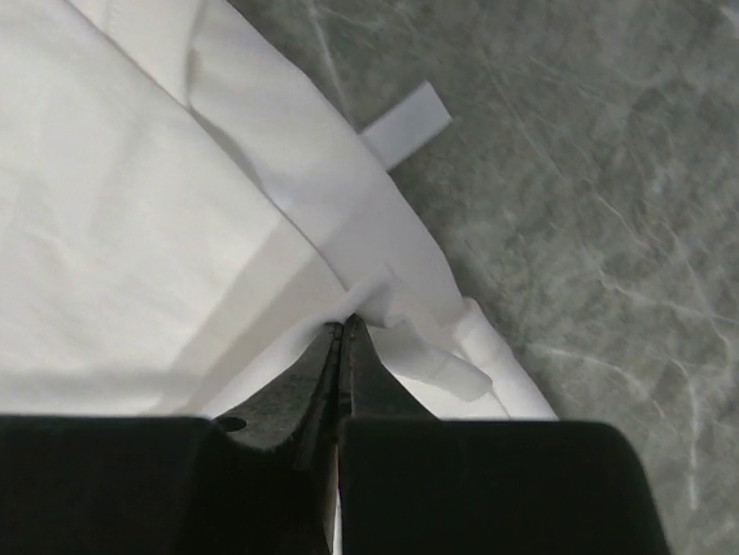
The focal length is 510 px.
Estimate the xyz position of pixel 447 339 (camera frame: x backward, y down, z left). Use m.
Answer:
(-0.186, 0.022, -0.028)

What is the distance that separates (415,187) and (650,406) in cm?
14.7

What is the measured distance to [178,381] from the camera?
0.659 feet

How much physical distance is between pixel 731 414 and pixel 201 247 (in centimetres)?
23.9

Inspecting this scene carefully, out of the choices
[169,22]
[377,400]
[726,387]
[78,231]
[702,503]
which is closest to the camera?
[377,400]

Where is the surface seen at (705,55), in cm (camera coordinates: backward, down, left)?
(-16.2, -7.2, -10.8)

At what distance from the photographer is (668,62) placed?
163mm

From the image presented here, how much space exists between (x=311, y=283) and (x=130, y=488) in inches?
6.11

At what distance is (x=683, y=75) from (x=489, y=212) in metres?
0.075

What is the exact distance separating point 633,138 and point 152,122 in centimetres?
15.9

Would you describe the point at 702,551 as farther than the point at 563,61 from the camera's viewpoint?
Yes

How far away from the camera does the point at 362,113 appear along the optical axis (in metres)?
0.163

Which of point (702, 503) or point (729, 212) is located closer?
point (729, 212)

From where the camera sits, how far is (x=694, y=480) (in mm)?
247

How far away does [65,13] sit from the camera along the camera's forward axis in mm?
145

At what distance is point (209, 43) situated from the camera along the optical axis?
15.1 cm

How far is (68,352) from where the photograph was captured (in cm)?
19.3

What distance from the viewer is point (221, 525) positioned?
1.45 inches

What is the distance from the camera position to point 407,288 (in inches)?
6.88

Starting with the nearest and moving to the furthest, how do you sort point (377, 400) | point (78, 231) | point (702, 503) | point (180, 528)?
point (180, 528) → point (377, 400) → point (78, 231) → point (702, 503)

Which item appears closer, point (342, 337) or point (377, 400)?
point (377, 400)

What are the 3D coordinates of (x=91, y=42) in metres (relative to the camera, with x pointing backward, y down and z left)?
(-0.149, -0.070, 0.083)

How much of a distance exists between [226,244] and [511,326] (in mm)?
113
